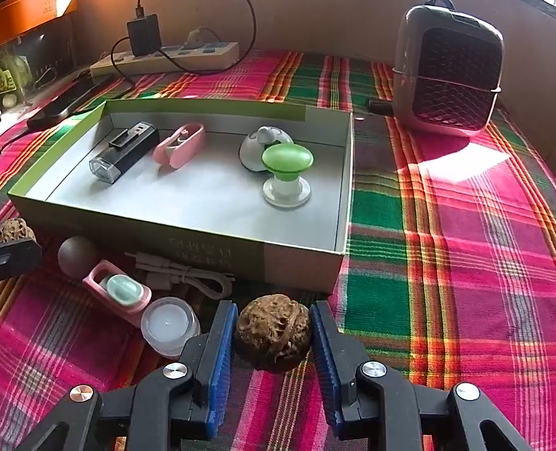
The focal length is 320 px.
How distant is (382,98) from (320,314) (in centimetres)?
33.4

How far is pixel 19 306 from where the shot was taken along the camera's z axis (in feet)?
0.49

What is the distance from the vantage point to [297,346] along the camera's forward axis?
102 millimetres

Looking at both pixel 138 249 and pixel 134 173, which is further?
pixel 134 173

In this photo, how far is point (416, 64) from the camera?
0.24 meters

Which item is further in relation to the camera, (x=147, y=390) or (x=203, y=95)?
(x=203, y=95)

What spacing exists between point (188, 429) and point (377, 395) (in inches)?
1.90

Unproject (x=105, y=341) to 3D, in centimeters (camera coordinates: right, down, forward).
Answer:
(-9.2, 6.2, 14.3)

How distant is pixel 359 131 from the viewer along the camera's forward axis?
0.29m

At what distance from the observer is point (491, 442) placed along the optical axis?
1.88 inches

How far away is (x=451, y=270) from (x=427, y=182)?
0.291 ft

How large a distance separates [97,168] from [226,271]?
146 millimetres

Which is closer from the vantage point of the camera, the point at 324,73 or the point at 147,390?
the point at 147,390

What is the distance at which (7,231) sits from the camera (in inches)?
4.89

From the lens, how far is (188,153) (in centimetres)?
24.3

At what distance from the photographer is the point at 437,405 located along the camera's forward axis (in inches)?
2.58

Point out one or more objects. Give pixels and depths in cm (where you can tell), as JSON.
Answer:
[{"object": "grey ball", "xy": [77, 253], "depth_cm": 15.6}, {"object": "heater", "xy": [449, 71], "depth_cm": 23.7}, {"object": "white cable", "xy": [180, 275]}, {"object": "small clear jar", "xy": [170, 326]}, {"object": "power strip", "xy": [163, 63], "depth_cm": 41.0}]

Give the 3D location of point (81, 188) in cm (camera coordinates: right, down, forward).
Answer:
(-16.3, -3.2, 22.5)
